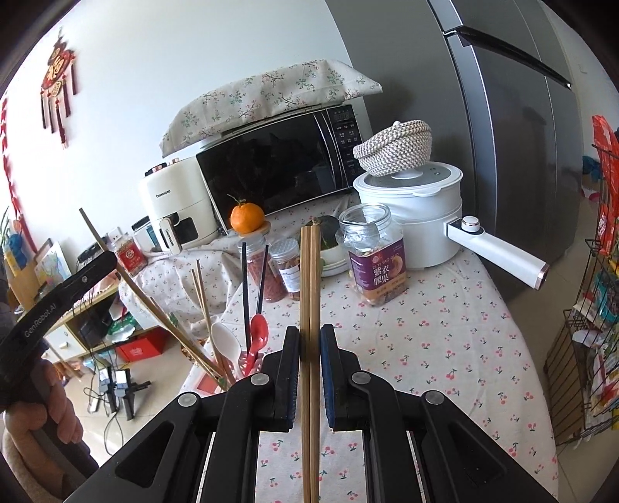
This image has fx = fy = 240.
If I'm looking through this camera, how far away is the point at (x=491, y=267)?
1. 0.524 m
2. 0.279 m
1
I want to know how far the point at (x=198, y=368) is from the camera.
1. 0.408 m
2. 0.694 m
1
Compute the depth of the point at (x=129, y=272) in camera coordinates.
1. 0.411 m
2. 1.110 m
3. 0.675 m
3
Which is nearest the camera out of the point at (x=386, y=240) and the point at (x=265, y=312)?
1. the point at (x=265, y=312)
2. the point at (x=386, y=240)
2
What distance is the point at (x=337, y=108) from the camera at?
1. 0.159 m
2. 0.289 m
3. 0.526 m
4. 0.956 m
3
